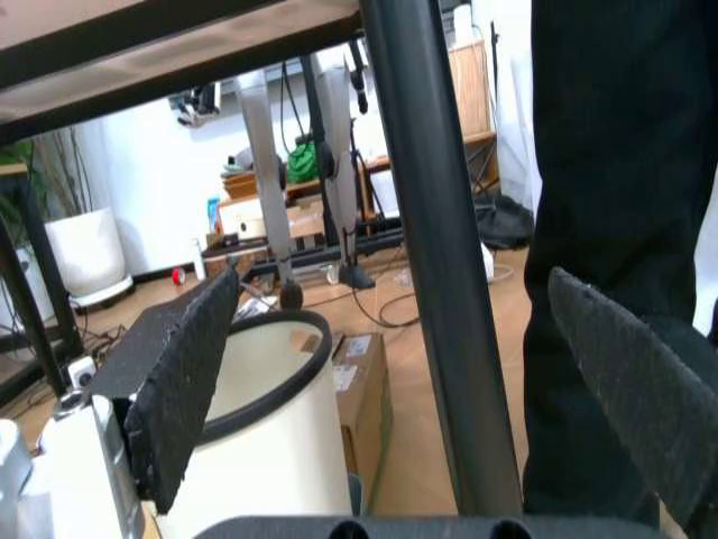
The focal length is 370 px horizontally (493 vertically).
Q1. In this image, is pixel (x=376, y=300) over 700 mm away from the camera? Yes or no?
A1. Yes

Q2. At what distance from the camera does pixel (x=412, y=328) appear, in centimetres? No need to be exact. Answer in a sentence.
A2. From the viewpoint of this photo, pixel (x=412, y=328) is 142 cm away.

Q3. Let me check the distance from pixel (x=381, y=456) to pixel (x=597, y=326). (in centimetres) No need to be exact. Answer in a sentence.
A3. In the real scene, pixel (x=381, y=456) and pixel (x=597, y=326) are separated by 84 cm, point to point.

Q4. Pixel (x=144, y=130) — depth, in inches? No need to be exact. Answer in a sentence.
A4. In this image, the depth of pixel (x=144, y=130) is roughly 106 in.

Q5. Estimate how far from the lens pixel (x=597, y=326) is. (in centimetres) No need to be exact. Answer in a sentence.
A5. Along the camera's viewing axis, pixel (x=597, y=326) is 10 cm out.

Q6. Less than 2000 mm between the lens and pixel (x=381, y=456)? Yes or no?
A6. Yes

